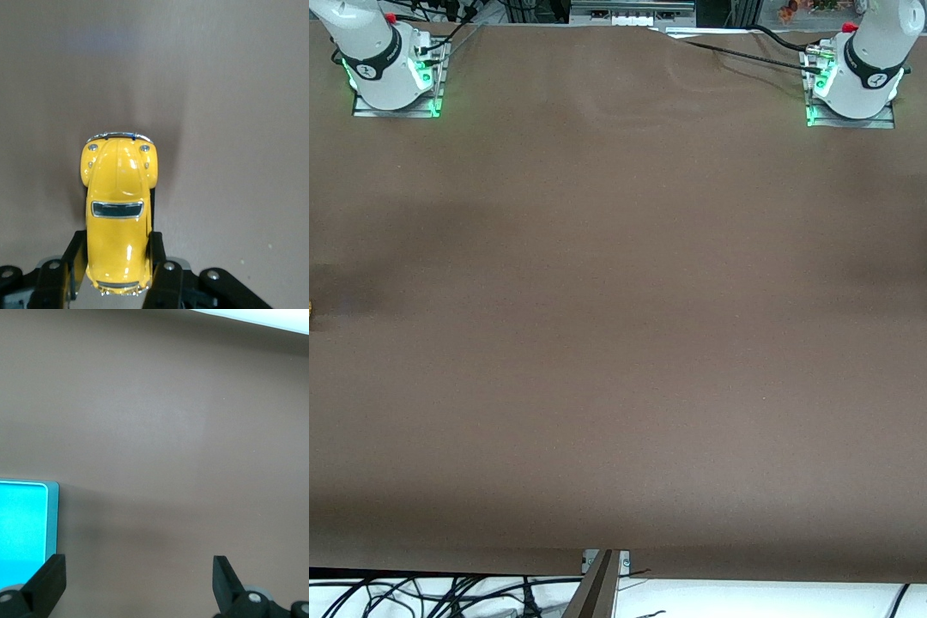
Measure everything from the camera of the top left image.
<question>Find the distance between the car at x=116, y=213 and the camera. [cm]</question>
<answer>Looks like 13.8 cm.</answer>
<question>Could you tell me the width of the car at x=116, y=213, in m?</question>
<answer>Around 0.040 m across.</answer>
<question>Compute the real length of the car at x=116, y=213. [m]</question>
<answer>Estimated 0.097 m.</answer>
